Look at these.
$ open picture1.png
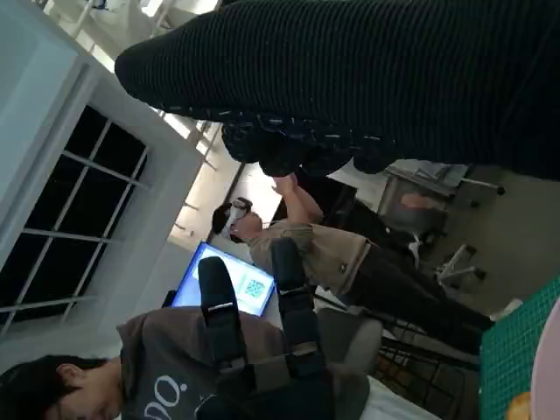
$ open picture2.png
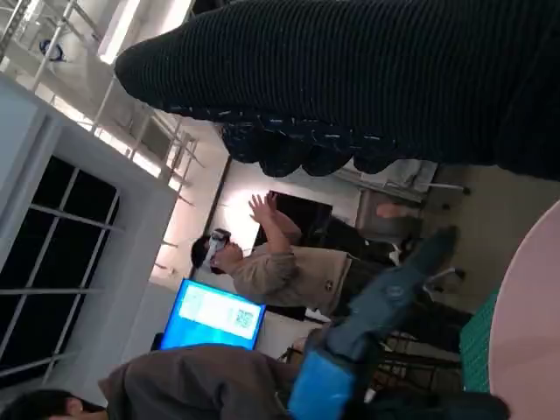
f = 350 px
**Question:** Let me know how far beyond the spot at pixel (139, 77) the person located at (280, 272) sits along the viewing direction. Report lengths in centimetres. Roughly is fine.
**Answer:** 116 cm

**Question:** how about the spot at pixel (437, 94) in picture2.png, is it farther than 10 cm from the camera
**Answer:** no

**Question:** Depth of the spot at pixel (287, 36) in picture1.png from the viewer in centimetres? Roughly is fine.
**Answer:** 7 cm

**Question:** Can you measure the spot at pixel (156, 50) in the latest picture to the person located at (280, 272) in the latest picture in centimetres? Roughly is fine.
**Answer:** 119 cm

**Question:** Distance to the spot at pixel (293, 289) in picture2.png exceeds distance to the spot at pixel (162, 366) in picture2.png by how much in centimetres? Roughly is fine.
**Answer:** 58 cm

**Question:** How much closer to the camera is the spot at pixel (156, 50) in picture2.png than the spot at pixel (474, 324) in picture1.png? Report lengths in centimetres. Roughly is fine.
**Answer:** 121 cm

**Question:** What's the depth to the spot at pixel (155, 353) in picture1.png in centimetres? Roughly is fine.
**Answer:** 72 cm

